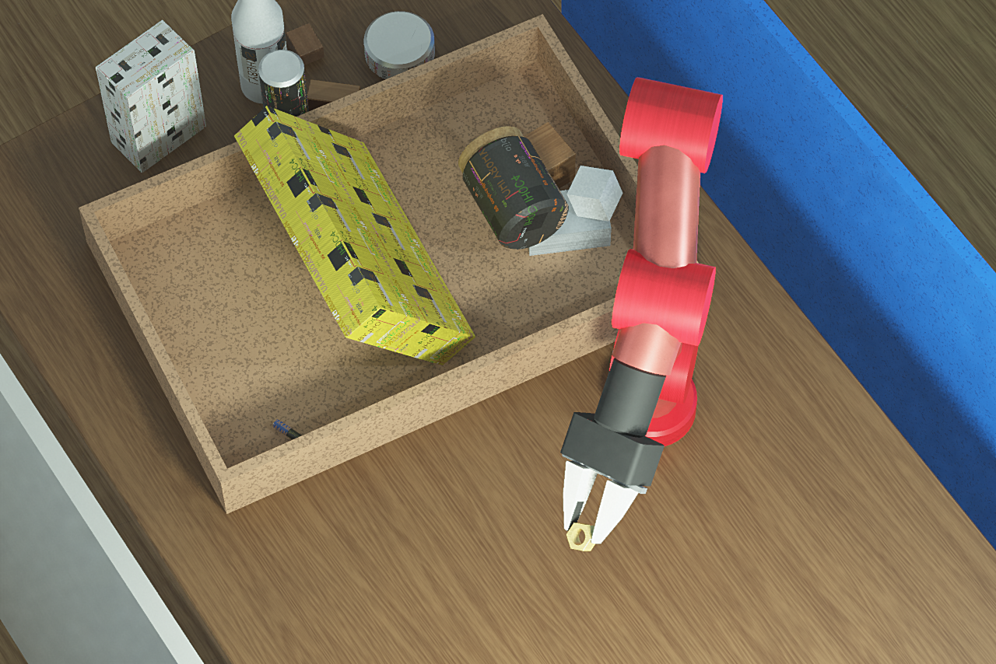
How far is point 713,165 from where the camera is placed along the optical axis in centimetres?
410.8

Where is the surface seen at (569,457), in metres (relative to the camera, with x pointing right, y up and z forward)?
(0.071, -0.123, 3.117)

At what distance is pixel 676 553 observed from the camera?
11.517 feet

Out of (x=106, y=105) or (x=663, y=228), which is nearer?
(x=663, y=228)

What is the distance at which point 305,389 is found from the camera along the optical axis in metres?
3.61

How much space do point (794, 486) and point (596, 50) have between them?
0.94m

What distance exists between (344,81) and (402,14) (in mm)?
108

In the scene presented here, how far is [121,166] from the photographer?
377.1cm

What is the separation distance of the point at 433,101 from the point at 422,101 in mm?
17

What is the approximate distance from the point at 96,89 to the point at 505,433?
134.7 cm

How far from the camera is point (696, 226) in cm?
309.1

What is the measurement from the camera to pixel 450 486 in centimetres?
355.5

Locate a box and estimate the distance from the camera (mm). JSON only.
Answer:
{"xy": [152, 96], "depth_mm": 3663}

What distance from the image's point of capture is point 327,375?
3624 mm

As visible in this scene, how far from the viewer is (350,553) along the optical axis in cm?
351.4

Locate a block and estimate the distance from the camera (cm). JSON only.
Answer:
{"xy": [305, 43], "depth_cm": 382.9}

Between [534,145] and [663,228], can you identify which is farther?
[534,145]

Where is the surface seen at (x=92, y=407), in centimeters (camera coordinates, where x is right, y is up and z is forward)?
(-46.1, -8.5, 360.9)

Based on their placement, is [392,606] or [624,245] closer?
[392,606]
